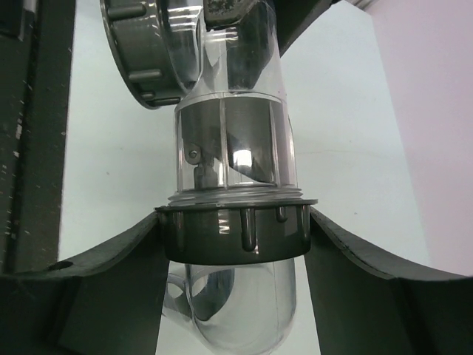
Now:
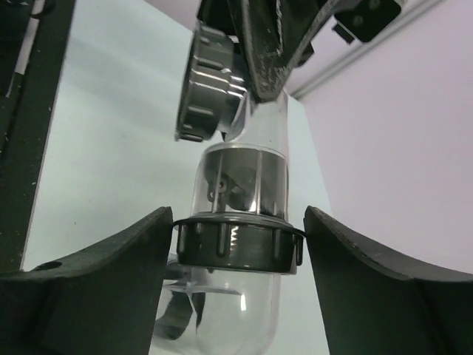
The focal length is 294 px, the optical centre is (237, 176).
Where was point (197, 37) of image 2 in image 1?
moved
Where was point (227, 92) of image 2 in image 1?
moved
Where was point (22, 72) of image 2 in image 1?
[32, 9]
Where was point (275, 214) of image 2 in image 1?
moved
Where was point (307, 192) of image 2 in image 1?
[372, 123]
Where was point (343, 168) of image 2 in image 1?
[419, 91]
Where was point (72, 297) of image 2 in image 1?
on the gripper
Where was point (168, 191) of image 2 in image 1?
hidden
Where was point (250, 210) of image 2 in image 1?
moved
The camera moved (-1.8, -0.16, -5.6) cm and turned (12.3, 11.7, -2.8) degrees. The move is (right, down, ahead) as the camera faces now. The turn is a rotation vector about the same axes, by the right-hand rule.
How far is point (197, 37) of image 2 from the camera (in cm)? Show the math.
Match in image 1: it moved, so can't triangulate
Depth ≈ 15.6 cm
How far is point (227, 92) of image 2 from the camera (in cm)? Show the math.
Match in image 1: it moved, so can't triangulate
Depth ≈ 15.5 cm
